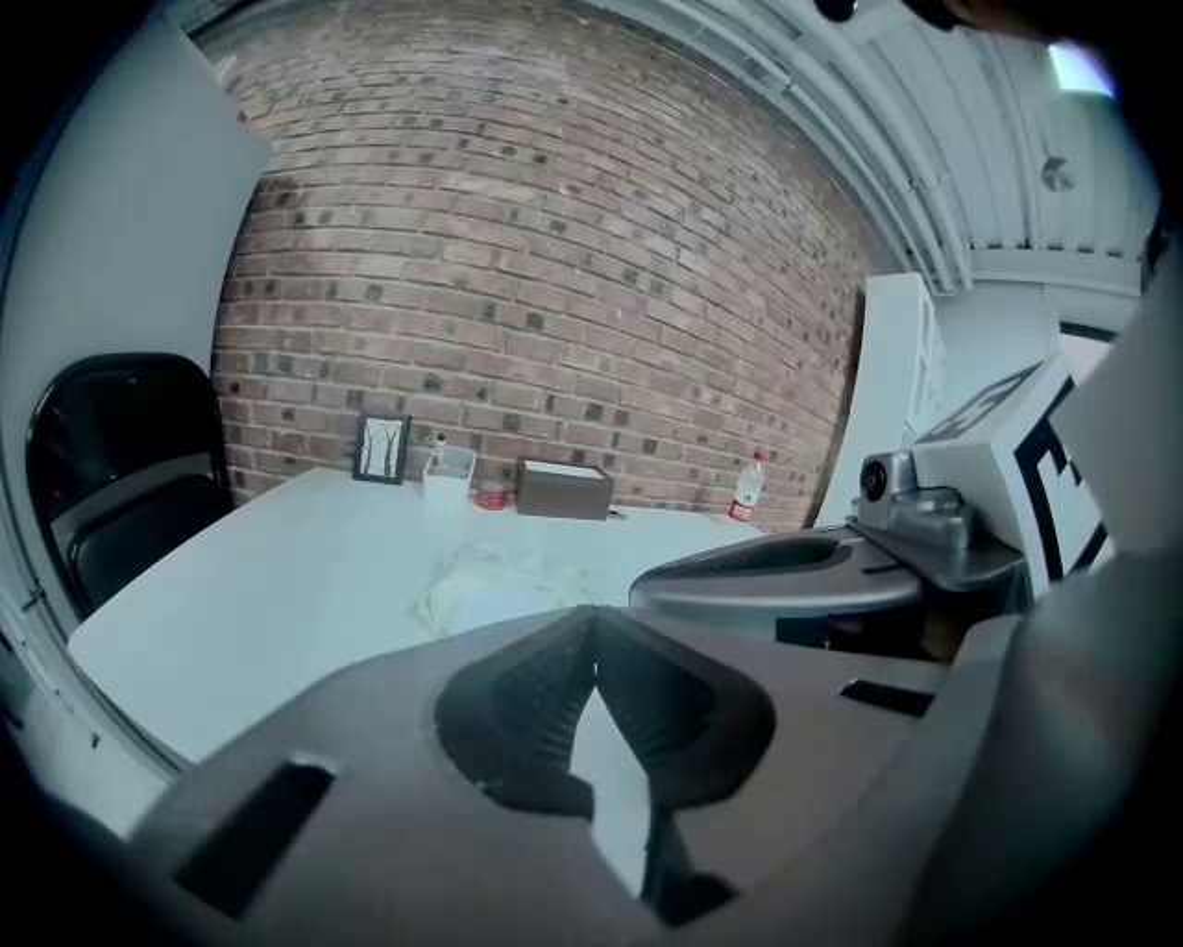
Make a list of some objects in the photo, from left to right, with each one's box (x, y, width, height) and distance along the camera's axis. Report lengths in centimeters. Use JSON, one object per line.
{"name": "black picture frame", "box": [353, 411, 57, 74], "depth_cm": 51.2}
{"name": "clear plastic bag", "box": [412, 546, 180, 92], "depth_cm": 24.1}
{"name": "white plastic bin", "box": [423, 446, 54, 64], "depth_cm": 54.8}
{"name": "red can", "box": [475, 481, 33, 29], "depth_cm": 53.6}
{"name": "brown tissue box", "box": [516, 461, 100, 59], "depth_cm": 55.0}
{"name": "plastic bottle", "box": [730, 451, 35, 71], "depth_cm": 69.3}

